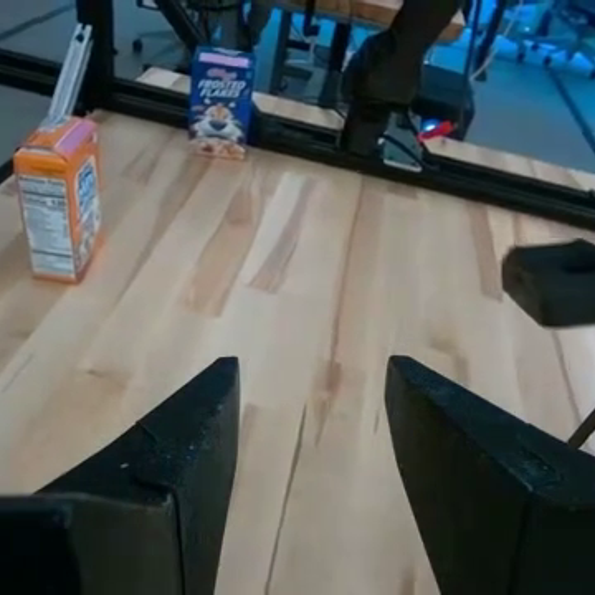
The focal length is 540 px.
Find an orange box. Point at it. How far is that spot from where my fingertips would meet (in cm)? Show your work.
Where the fingertips would meet: pixel (324, 389), depth ≈ 10.9 cm
Orange box: pixel (55, 157), depth ≈ 39.3 cm
Forward = object depth - fingertip depth = 39.3 - 10.9 = 28.4 cm
Right of the fingertips ≈ -16.9 cm
Down from the fingertips ≈ -12.0 cm
Distance = sqrt(forward^2 + right^2 + down^2) = sqrt(28.4^2 + (-16.9)^2 + (-12.0)^2) = 35.2 cm
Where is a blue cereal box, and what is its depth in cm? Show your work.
Pixel: (223, 66)
Opposite edges: (218, 155), (224, 50)
Apparent size = sqrt((224 - 218)^2 + (155 - 50)^2) = 105 px
Actual size ≈ 12.4 cm
Distance from the camera = focal length * actual size / apparent size = 540 * 12.4 / 105 = 63.8 cm
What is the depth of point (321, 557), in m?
0.328
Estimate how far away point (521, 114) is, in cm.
342.4
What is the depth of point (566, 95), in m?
3.604
